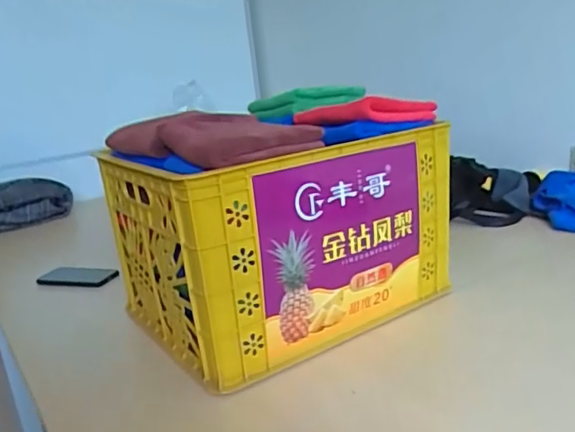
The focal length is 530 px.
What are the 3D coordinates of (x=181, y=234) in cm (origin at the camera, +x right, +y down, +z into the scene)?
(-13.0, 2.3, 66.3)

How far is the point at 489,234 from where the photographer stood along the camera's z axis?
1.28 m

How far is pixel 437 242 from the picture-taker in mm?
897

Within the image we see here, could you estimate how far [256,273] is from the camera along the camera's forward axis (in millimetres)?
680

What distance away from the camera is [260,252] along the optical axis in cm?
68.7

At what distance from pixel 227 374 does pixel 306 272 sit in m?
0.17

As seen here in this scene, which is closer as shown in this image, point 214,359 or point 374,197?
point 214,359

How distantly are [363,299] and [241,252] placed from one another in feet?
0.77

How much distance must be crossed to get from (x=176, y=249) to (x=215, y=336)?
0.12 meters

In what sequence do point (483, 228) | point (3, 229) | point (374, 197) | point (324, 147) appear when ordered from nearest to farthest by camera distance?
point (324, 147), point (374, 197), point (483, 228), point (3, 229)

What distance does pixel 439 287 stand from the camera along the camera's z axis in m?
0.91

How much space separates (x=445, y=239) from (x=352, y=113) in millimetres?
274

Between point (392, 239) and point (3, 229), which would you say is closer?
point (392, 239)

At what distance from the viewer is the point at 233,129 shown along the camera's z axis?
2.625 ft

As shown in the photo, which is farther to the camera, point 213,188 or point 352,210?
point 352,210

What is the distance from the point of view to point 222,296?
666 mm

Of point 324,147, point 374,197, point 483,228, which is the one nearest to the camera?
point 324,147

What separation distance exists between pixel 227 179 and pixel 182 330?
0.25 meters

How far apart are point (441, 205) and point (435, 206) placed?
0.69 inches

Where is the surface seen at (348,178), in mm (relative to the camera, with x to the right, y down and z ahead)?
(85, -52, 737)

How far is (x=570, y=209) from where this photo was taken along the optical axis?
3.999 feet

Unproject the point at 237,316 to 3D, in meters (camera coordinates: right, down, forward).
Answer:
(-0.063, 0.128, 0.682)

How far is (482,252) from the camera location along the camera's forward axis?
1244 mm
